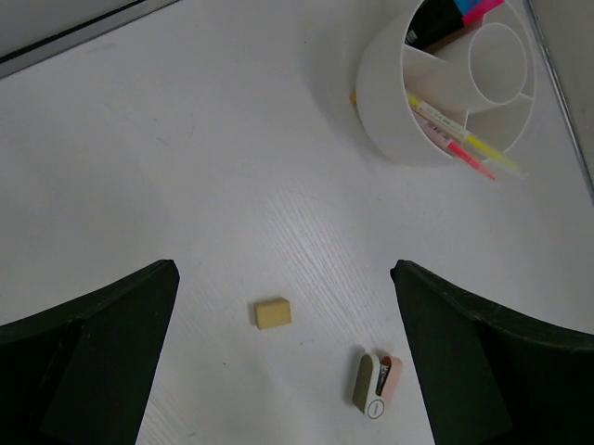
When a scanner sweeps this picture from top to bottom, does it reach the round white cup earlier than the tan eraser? yes
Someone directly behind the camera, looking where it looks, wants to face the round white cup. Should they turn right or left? right
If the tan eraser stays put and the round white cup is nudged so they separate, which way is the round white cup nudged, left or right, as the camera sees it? right
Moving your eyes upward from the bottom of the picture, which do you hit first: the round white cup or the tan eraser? the tan eraser
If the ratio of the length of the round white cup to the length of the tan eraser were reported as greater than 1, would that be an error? no
